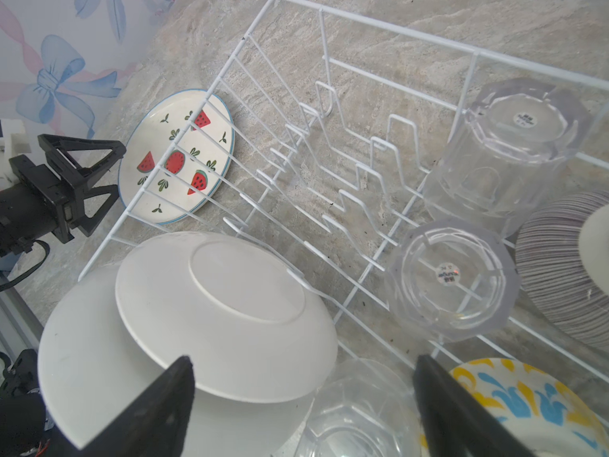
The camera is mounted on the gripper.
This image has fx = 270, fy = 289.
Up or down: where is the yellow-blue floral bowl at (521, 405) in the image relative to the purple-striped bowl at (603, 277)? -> down
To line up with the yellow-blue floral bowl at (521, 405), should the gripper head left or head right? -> right
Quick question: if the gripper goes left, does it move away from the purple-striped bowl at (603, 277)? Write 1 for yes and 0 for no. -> 1
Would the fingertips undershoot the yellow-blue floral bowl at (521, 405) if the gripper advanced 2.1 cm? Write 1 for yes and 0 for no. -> 1
